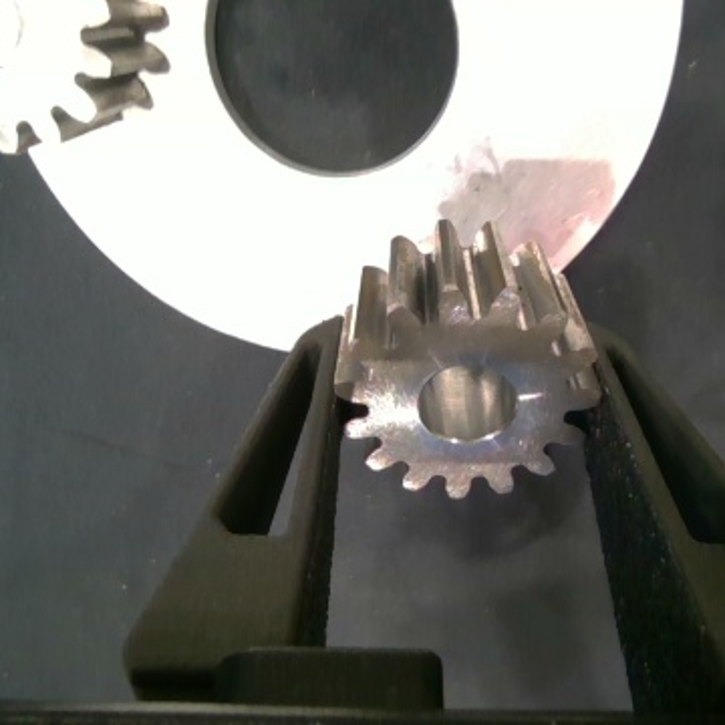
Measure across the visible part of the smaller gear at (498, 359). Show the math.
True size ≈ 3.9 cm
Endpoints: (339, 359), (595, 359)
Size in pixels = 595 - 339 = 256 px
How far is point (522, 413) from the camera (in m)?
0.11
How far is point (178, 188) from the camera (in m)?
0.14
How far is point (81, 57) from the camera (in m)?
0.10
